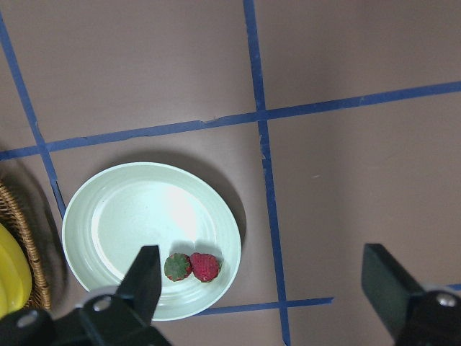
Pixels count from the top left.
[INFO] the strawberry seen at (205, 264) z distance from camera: 0.37 m.
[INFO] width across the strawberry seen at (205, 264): 0.03 m.
